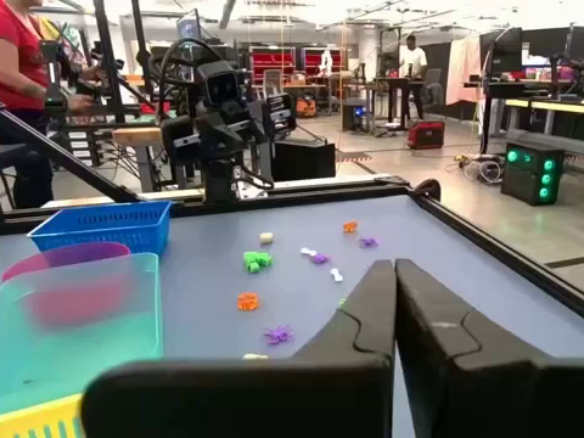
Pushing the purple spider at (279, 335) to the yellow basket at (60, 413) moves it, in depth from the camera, closer
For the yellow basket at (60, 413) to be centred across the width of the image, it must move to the right.
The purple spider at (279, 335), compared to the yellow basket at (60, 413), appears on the right side in the image.
